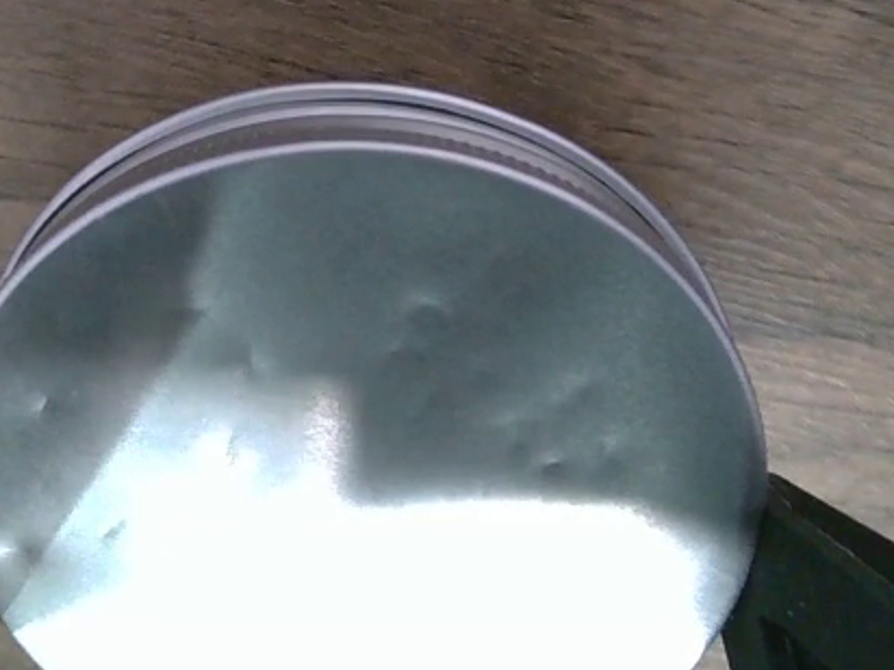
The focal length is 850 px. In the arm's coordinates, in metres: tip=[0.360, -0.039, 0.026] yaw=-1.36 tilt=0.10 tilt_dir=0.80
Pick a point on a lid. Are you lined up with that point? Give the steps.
Lid: pixel (361, 341)
Where the gripper would land: (352, 527)
Gap right in the image ≈ 0.001 m
Gap up in the image ≈ 0.029 m
Image right, in the arm's axes = (cos(yaw), sin(yaw)) = (cos(-1.36), sin(-1.36)) = (0.209, -0.978)
Image up, in the arm's axes = (-sin(yaw), cos(yaw)) = (0.978, 0.209)
Move = gap right × image right + gap up × image up = 0.001 × (0.209, -0.978) + 0.029 × (0.978, 0.209) = (0.029, 0.005) m
Goal = tip + move = (0.360, -0.039) + (0.029, 0.005) = (0.389, -0.034) m
Distance to move = √(0.029² + 0.005²) = 0.029 m
Lined up (within 0.02 m)? 0.029 ≥ 0.02, so no
